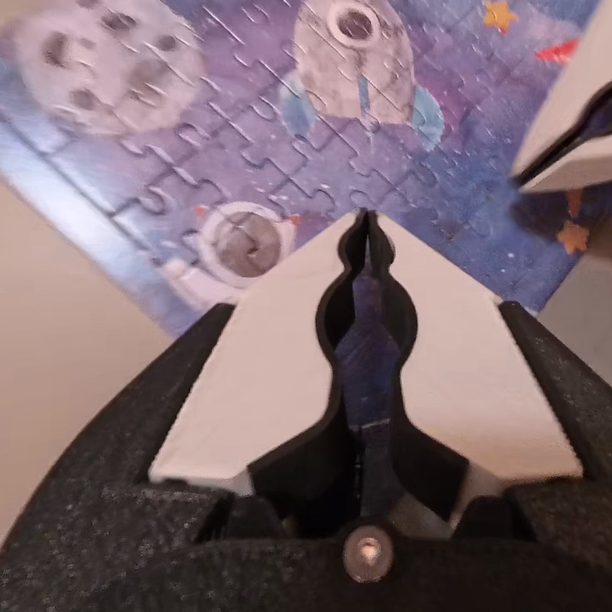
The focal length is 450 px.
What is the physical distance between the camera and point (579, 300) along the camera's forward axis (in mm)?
173

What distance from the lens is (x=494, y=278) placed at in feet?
0.565

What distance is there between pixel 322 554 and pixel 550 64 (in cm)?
21.8

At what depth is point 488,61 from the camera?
0.181 meters

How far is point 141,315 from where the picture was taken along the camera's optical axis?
16.6cm

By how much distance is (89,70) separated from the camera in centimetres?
17.2

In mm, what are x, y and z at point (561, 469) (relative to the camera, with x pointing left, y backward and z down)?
(-37, -62, 23)

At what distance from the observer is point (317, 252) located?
11.1 centimetres

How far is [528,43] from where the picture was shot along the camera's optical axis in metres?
0.183

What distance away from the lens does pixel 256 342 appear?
0.088m

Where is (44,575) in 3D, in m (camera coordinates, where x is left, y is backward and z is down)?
(0.029, -0.062, 0.030)

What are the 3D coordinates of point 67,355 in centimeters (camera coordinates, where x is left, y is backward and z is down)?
(7.4, -16.4, 1.4)

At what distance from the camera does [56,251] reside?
0.545ft
